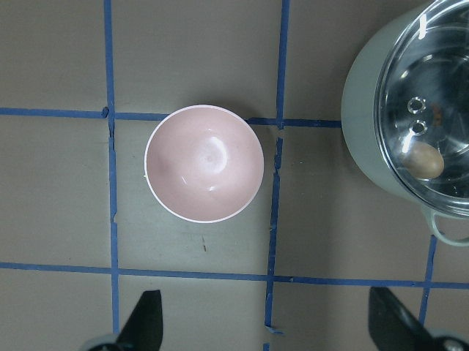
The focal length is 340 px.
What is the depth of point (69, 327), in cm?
54.4
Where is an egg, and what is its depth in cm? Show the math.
Position in the image: (423, 162)
Edge pixels: (409, 148), (437, 175)
Apparent span = √((437 - 409)² + (175 - 148)²) = 39 px
True span ≈ 4.7 cm
Depth = focal length · true span / apparent span = 340 · 4.7 / 39 = 41.0 cm
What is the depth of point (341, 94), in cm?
47.2
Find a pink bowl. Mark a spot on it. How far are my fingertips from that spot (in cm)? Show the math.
Where the fingertips would meet: pixel (262, 298), depth ≈ 16.0 cm
Pink bowl: pixel (204, 157), depth ≈ 48.1 cm
Forward = object depth - fingertip depth = 48.1 - 16.0 = 32.1 cm
Right of the fingertips ≈ -6.0 cm
Down from the fingertips ≈ -8.3 cm
Total distance = √(forward² + right² + down²) = √(32.1² + (-6.0)² + (-8.3)²) = 33.7 cm
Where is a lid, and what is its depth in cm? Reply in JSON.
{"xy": [422, 93], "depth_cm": 42.6}
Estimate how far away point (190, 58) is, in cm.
46.5
